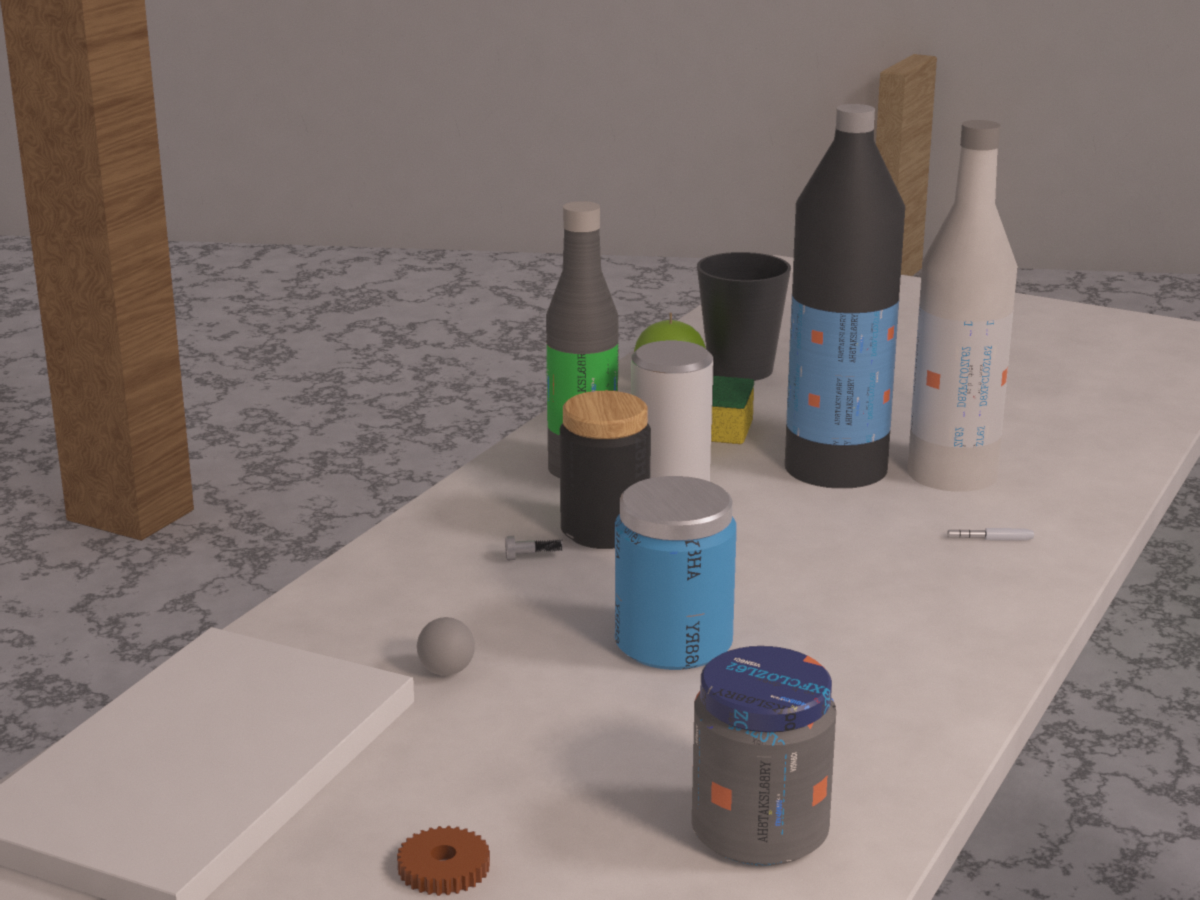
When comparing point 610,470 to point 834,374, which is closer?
point 610,470

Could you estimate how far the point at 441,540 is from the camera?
1.479 meters

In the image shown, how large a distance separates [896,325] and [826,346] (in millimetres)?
65

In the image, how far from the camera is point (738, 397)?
64.83 inches

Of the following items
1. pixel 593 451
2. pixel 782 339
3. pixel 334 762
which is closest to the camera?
pixel 334 762

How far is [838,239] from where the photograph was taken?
1.483 meters

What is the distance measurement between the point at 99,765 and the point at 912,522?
0.677m

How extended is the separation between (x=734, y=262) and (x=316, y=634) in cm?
65.9

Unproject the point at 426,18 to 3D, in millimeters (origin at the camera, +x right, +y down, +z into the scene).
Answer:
(-422, -1051, 4568)

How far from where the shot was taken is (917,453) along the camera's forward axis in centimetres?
157.2

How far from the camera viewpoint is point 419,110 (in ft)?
15.294

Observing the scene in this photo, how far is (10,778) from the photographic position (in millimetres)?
1138

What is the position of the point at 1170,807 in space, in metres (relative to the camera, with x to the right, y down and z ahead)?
(0.771, 0.483, 2.534)

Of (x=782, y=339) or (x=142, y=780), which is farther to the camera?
(x=782, y=339)

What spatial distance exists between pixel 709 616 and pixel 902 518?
0.972 feet

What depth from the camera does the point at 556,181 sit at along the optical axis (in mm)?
4697

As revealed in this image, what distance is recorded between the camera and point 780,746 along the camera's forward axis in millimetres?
1052
